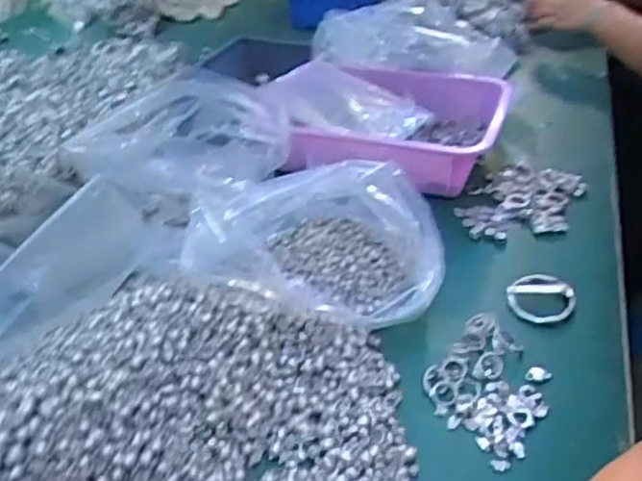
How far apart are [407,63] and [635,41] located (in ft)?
1.091

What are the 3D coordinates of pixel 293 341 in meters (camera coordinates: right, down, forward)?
(-0.023, 0.084, 0.549)

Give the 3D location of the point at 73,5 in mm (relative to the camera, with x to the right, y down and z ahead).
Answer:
(-503, -477, 1328)

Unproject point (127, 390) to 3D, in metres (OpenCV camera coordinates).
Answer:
(-0.140, 0.108, 0.471)

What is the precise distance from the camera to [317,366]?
0.539 m

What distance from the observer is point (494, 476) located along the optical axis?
0.466 metres

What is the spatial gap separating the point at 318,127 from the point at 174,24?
60.6 centimetres

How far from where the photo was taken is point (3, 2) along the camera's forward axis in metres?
2.550

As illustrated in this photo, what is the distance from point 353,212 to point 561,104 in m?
0.394

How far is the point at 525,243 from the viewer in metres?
0.668

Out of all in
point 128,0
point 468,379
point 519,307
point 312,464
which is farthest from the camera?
point 128,0

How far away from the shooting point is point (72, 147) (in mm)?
691

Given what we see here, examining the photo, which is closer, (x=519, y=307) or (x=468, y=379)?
(x=468, y=379)

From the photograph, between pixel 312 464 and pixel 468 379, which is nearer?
pixel 312 464

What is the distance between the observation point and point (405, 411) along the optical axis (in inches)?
20.15

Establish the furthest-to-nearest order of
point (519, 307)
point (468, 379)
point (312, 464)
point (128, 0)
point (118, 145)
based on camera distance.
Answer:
point (128, 0)
point (118, 145)
point (519, 307)
point (468, 379)
point (312, 464)

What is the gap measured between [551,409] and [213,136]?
44.3 centimetres

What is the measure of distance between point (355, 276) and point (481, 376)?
14.5 cm

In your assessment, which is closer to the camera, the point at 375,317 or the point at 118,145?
the point at 375,317

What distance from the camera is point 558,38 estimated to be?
2.931 ft

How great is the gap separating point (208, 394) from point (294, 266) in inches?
6.31

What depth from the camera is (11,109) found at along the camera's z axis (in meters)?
0.961

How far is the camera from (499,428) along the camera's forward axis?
493 mm
